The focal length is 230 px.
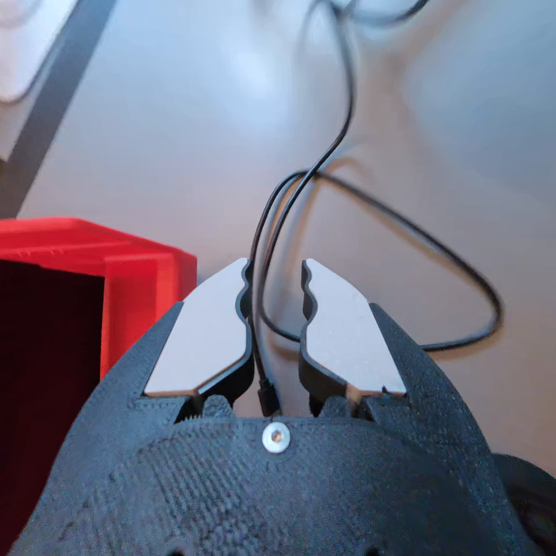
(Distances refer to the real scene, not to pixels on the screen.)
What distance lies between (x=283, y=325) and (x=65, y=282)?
0.170 meters

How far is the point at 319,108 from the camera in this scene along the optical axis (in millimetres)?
188

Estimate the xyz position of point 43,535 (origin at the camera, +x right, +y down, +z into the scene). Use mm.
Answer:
(-40, 44, 40)

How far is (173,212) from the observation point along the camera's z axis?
20.8 centimetres

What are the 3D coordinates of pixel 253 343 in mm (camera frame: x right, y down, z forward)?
(-19, 51, 182)

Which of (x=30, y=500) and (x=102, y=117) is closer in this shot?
(x=30, y=500)

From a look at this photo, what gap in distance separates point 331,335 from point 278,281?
0.108m

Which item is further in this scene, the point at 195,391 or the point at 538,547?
the point at 538,547

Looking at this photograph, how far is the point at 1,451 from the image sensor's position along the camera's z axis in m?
0.140

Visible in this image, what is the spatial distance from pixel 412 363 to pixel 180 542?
67 mm

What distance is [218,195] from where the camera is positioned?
20.0cm

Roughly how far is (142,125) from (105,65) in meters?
0.084

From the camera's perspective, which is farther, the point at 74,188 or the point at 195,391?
the point at 74,188

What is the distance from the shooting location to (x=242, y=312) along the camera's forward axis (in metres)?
0.094

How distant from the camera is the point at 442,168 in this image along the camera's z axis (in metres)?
0.166

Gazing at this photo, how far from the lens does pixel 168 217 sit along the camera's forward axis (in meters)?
0.208

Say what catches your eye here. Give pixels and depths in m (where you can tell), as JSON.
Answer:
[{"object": "thin black USB cable", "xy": [346, 120]}, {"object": "table", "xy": [180, 150], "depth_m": 0.211}, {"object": "red bin", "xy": [75, 270]}]

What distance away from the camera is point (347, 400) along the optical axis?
2.43 inches
